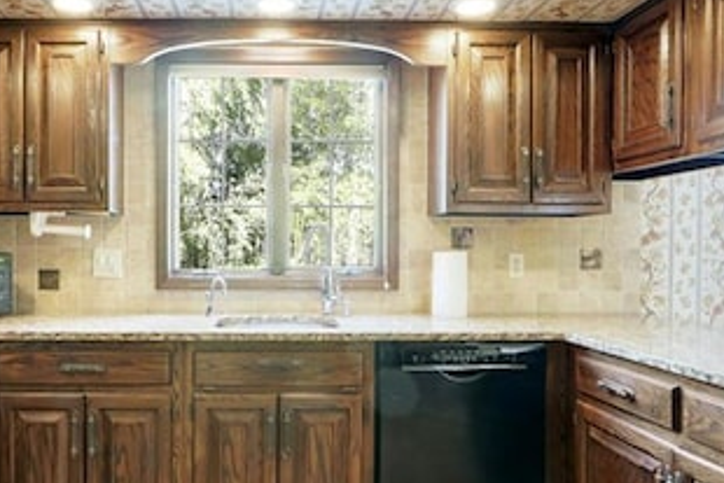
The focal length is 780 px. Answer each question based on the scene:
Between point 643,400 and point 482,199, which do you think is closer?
point 643,400

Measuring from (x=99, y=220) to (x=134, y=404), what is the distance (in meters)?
1.00

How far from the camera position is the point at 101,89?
2.99 m

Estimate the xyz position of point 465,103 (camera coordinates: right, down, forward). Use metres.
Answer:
(0.40, -0.54, 3.21)

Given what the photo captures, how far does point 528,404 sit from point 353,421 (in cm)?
62

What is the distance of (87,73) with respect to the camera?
299cm

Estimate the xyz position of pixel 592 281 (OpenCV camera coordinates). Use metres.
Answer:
(1.00, 0.18, 3.61)

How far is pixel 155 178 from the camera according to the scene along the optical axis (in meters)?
3.34

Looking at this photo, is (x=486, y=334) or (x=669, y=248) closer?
(x=486, y=334)

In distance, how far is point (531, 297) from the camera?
3.56m

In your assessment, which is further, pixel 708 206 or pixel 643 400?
pixel 708 206

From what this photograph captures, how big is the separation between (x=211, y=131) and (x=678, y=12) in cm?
185

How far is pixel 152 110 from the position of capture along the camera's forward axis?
3.35 metres

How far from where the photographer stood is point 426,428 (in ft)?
9.04

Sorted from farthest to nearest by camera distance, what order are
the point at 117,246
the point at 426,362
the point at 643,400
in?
1. the point at 117,246
2. the point at 426,362
3. the point at 643,400

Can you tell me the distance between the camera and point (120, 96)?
3242 millimetres

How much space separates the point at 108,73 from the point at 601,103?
1.95 meters

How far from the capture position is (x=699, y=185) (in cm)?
346

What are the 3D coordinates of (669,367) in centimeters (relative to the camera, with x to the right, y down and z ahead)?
(78, 33, 212)

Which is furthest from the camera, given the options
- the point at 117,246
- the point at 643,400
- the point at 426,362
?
the point at 117,246

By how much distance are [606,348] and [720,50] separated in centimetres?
100

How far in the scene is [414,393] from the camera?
2756mm

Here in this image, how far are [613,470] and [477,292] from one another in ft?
3.78
